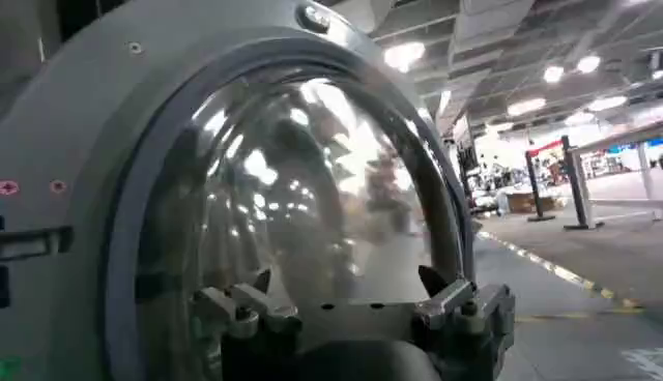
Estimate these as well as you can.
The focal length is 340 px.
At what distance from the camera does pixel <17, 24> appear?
~25.0 centimetres.
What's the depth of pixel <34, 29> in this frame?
~26.0 centimetres.
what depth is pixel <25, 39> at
~25.2 centimetres.
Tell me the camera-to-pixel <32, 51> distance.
~25.5 centimetres.
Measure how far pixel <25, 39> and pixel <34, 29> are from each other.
~1.4 centimetres.
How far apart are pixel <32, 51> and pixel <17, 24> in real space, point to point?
~1.9 centimetres.
